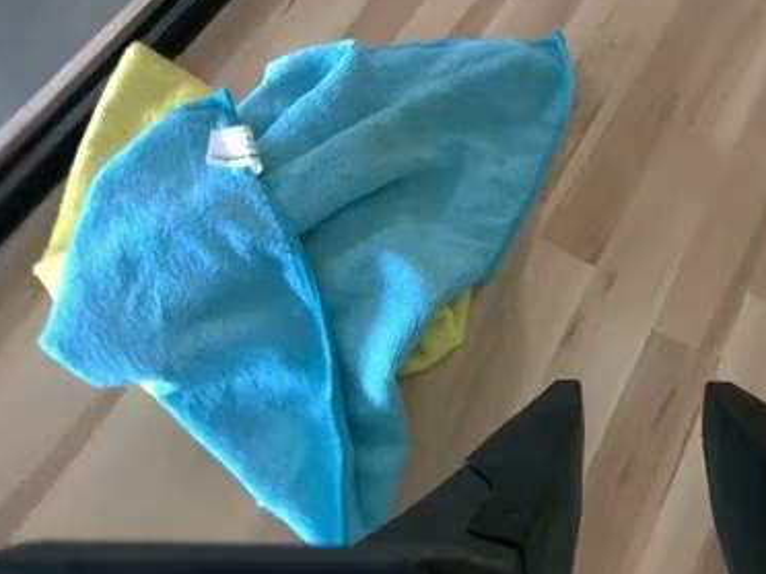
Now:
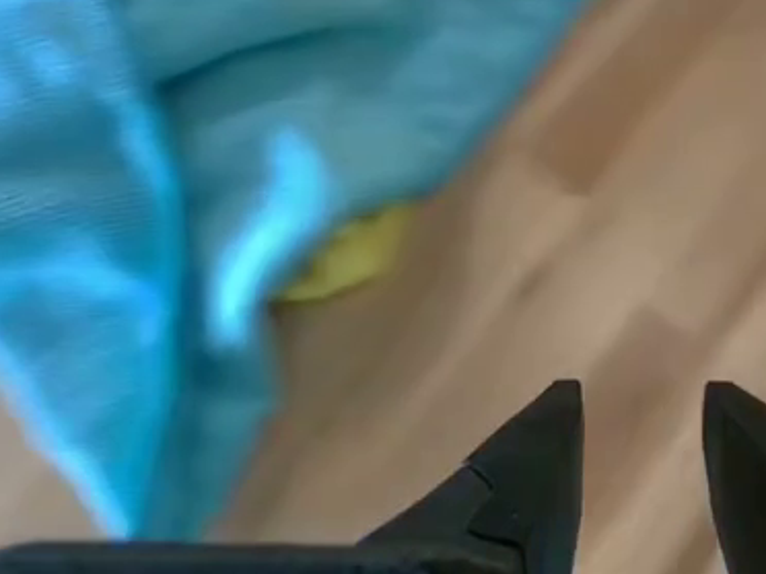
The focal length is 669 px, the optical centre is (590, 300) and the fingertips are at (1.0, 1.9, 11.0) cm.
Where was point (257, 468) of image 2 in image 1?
[401, 500]
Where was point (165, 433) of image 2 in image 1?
[342, 477]
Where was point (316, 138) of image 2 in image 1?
[407, 255]
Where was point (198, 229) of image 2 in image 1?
[339, 332]
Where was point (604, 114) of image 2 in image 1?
[596, 201]
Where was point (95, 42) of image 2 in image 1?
[259, 216]
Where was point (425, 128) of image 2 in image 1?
[477, 234]
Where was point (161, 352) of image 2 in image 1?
[329, 422]
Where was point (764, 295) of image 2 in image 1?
[740, 310]
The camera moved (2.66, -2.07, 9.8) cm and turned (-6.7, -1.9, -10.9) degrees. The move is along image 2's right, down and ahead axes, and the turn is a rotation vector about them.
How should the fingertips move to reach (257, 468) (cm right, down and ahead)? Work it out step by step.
In image 1: (401, 500)
Lens distortion: small
With the camera's turn undone = (401, 500) rotated by (6.7, 1.9, 10.9) degrees = (403, 381)
Shift in x = 403 - 257 = 146 px
Pixels from centre = 403 - 590 = -187 px
Depth = (focal length * move right - pixels from centre * move ahead) / shift = (669 * 2.66 - (-187) * 9.8) / 146 = (1779.54 - (-1832.6)) / 146 = 3612.14 / 146 = 24.7 cm
Right of the camera = (x - centre x) * depth / focal length = (257 - 590) * 24.7 / 669 = -12.3 cm
Down from the camera = (y - centre y) * depth / focal length = (468 - 300) * 24.7 / 669 = 6.2 cm
Offset = (right, down, depth) - fingertips = (-12.3, 6.2, 24.7) - (1.0, 1.9, 11.0) = (-13.3, 4.3, 13.7) cm
Between the fingers? no
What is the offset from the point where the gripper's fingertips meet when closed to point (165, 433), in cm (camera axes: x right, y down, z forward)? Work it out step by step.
In image 1: (342, 477)
Lens distortion: small
With the camera's turn undone = (342, 477) rotated by (6.7, 1.9, 10.9) degrees = (351, 348)
Shift in x = 351 - 165 = 186 px
Pixels from centre = 351 - 590 = -239 px
Depth = (focal length * move right - pixels from centre * move ahead) / shift = (669 * 2.66 - (-239) * 9.8) / 186 = (1779.54 - (-2342.2)) / 186 = 4121.74 / 186 = 22.2 cm
Right of the camera ~ -14.3 cm
Down from the camera ~ 4.5 cm
Offset = (right, down, depth) - fingertips = (-14.3, 4.5, 22.2) - (1.0, 1.9, 11.0) = (-15.3, 2.6, 11.2) cm
Between the fingers? no
